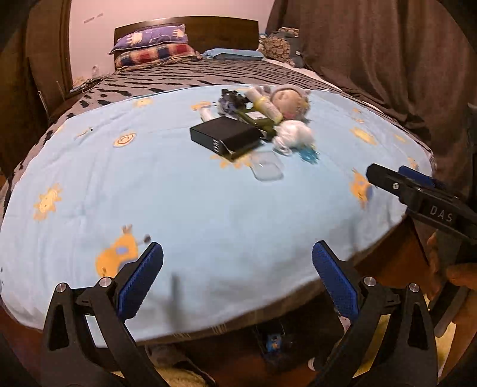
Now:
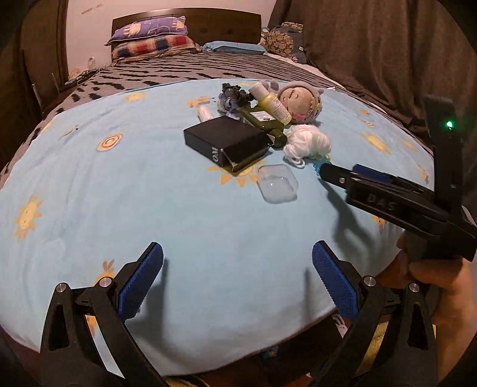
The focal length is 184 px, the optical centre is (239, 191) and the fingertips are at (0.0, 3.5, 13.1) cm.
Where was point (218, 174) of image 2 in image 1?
[219, 161]
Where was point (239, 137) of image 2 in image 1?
[236, 132]
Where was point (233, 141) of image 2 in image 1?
[231, 135]
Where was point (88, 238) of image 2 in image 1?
[108, 215]
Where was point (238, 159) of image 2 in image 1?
[234, 148]
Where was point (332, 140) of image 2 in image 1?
[319, 134]
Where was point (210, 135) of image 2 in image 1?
[212, 131]
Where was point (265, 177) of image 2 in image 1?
[257, 162]
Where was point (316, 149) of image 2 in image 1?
[301, 140]
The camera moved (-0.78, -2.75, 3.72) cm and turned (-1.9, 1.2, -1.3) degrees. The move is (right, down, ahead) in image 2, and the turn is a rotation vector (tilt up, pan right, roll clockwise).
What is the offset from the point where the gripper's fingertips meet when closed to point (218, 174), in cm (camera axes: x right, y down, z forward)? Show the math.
Same point in image 1: (219, 161)
Lens distortion: small
With the camera's turn undone = (219, 161) rotated by (1.9, -1.2, 1.3) degrees = (216, 154)
Shift in y = 154 - 174 = -20 px
Pixels from centre = 154 - 191 = -37 px
Depth = (focal length * move down - pixels from centre * move ahead) / shift = (184 * (-2.75) - (-37) * 3.72) / (-20) = (-506 - (-137.64)) / (-20) = -368.36 / (-20) = 18.4 cm
Right of the camera = (x - centre x) * depth / focal length = (218 - 239) * 18.4 / 184 = -2.1 cm
Down from the camera = (y - centre y) * depth / focal length = (174 - 191) * 18.4 / 184 = -1.7 cm
Offset = (right, down, depth) - fingertips = (-2.1, -1.7, 18.4) - (0.0, 3.5, 13.1) = (-2.1, -5.2, 5.3) cm
Is that point where the fingertips would close? no
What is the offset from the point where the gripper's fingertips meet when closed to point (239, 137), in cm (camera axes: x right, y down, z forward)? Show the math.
Same point in image 1: (236, 132)
Lens distortion: too large to triangulate
Depth by eye: about 19.7 cm
Right of the camera: about 0.0 cm
Down from the camera: about -6.0 cm
Offset = (right, down, depth) - fingertips = (0.0, -6.0, 19.7) - (0.0, 3.5, 13.1) = (0.0, -9.5, 6.6) cm
Is that point where the fingertips would close? no
